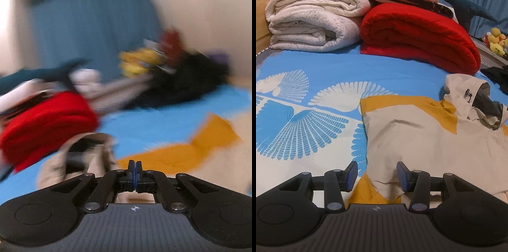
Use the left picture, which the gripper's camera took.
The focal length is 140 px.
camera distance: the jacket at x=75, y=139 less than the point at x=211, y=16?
Yes.
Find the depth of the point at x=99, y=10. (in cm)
Roughly 140.6 cm.
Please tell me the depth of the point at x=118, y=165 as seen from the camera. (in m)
Roughly 0.391 m.
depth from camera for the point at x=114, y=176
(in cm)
The camera is 9.0 cm from the point at x=114, y=176.
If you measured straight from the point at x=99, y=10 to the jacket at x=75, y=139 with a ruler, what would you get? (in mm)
They're about 1817 mm apart.
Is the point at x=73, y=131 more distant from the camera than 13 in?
Yes.
